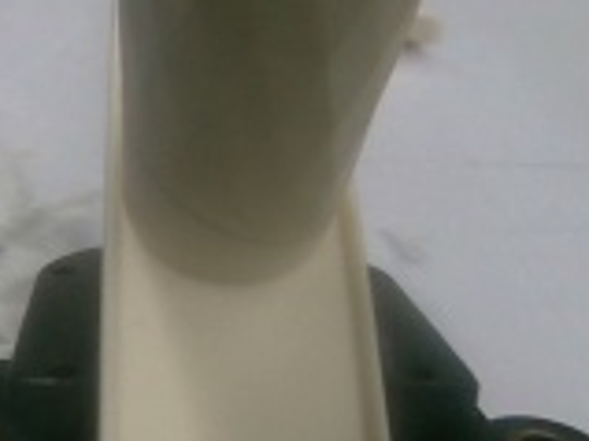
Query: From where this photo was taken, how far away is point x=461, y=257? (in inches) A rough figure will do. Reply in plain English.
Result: Roughly 11 inches from the viewpoint.
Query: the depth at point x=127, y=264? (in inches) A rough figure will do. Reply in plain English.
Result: It's roughly 3 inches from the lens.
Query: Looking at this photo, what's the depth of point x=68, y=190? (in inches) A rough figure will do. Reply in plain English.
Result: Point x=68, y=190 sits about 9 inches away.
